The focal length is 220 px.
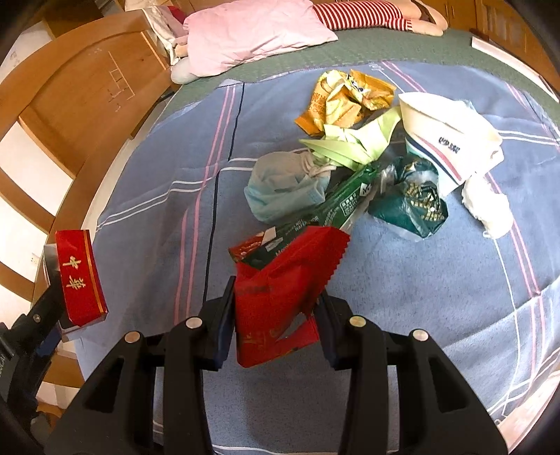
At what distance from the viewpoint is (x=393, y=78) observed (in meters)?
0.277

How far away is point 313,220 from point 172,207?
0.670 ft

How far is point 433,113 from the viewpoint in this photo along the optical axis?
4.37 inches

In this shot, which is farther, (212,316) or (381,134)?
(381,134)

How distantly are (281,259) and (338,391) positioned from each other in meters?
0.112

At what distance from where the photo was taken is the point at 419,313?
12.5 cm

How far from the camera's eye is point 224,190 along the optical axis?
0.797 feet

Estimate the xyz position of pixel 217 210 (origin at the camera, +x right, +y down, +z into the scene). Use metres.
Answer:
(-0.067, -0.019, 0.233)

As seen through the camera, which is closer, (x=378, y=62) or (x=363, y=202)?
(x=363, y=202)

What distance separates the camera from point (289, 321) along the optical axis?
0.092 metres

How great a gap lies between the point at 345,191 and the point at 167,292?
0.197 metres

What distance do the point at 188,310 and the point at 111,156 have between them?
0.475 meters

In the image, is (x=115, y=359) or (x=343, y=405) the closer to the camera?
(x=115, y=359)

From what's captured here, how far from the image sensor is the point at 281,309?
90 millimetres

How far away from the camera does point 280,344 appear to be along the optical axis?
0.092 meters

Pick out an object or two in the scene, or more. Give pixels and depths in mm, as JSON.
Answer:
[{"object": "red foil wrapper", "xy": [280, 294], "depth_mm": 91}]

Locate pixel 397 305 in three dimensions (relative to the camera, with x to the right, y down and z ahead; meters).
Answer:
(0.089, 0.057, 0.134)

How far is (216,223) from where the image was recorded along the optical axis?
0.225m
